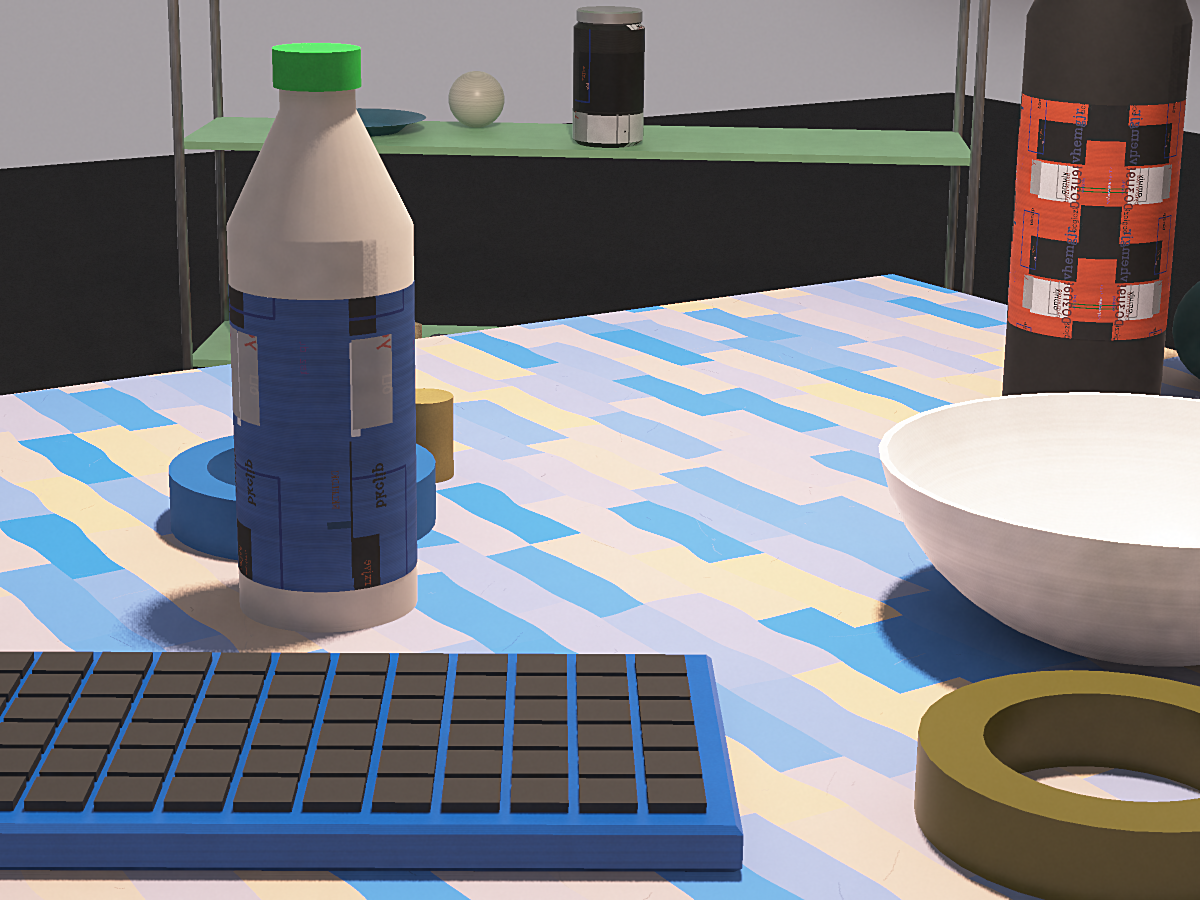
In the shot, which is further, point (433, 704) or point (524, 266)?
point (524, 266)

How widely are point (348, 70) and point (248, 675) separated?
20.6 cm

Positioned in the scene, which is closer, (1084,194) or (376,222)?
(376,222)

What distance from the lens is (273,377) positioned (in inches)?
29.90

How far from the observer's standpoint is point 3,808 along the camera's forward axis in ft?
2.004

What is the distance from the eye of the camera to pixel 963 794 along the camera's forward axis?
61.1cm

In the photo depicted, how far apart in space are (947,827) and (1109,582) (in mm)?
126

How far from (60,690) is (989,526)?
29.8 centimetres

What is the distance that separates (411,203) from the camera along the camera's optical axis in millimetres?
5105

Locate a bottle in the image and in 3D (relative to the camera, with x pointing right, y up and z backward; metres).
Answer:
(323, 362), at (-0.094, 0.030, -0.755)

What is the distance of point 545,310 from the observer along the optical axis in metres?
4.061

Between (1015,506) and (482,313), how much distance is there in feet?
10.526

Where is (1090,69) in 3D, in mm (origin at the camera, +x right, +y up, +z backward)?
(223, 173, -1017)

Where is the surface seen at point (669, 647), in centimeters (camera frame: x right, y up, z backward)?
(2.4, -6.8, -77.3)

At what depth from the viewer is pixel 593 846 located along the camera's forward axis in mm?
607

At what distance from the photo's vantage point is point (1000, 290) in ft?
14.030

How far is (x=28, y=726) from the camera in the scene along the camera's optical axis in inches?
25.94

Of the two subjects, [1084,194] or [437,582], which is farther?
[1084,194]
